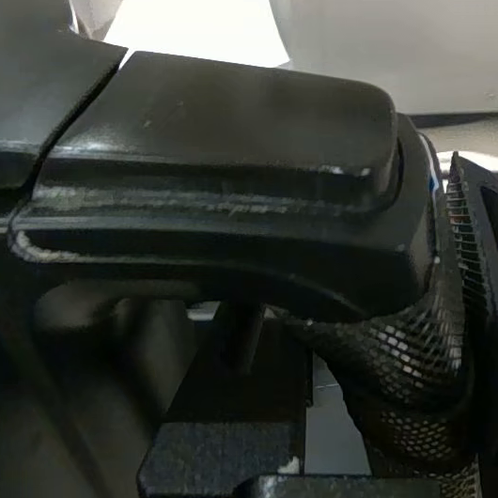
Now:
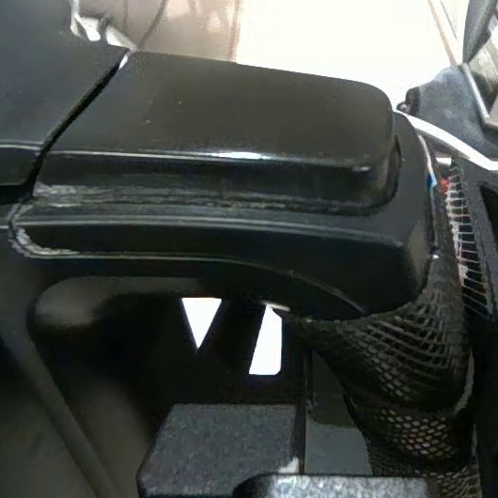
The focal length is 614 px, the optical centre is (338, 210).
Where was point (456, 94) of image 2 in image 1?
hidden
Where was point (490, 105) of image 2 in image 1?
hidden
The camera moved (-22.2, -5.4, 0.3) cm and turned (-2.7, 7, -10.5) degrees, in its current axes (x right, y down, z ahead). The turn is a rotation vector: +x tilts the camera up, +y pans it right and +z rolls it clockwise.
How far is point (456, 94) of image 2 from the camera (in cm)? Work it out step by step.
In image 1: hidden, so can't triangulate
Estimated depth ≈ 56.2 cm
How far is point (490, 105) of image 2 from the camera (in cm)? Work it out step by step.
In image 1: hidden, so can't triangulate
Estimated depth ≈ 54.3 cm
